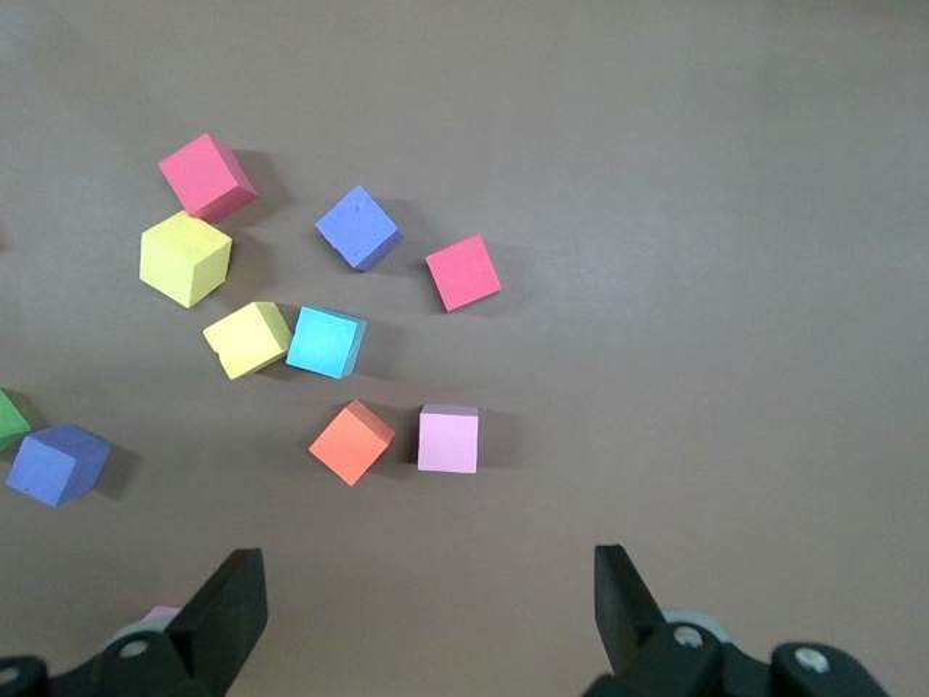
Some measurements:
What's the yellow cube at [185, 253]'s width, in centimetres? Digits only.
9.1
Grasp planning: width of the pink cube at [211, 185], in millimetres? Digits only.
68
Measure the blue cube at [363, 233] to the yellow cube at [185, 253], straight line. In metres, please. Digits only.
0.174
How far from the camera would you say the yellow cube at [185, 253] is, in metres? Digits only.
0.545
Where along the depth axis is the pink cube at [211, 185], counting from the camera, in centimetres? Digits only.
55.9
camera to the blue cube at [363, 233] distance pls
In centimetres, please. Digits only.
55.7
